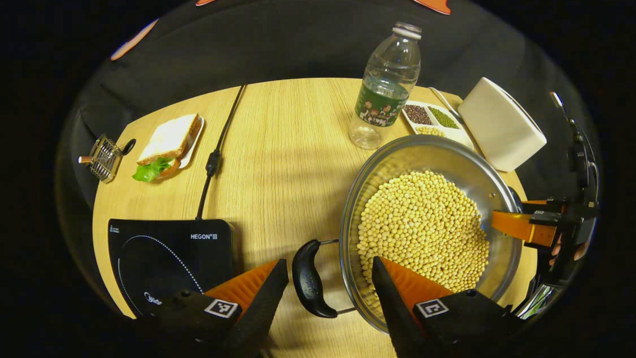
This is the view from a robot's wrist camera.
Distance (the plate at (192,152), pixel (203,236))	0.171 metres
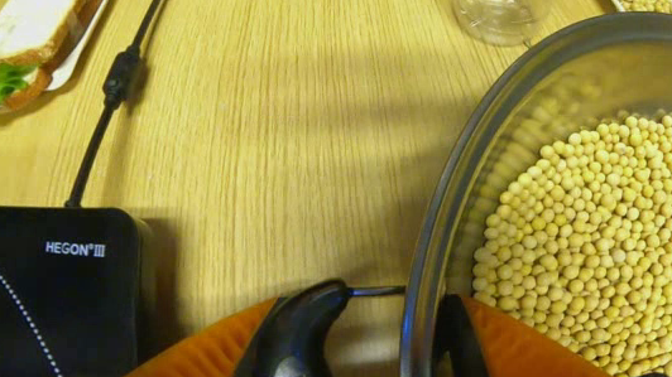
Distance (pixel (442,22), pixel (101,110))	0.222 metres
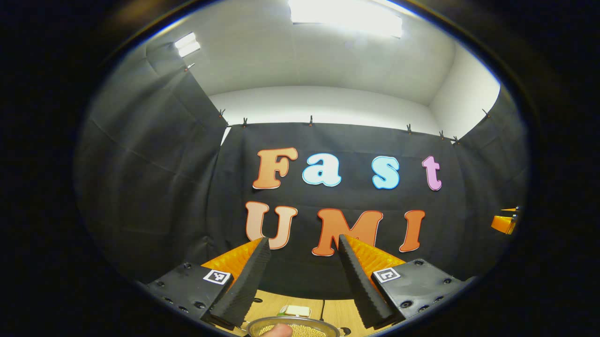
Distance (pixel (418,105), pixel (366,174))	1.935 metres
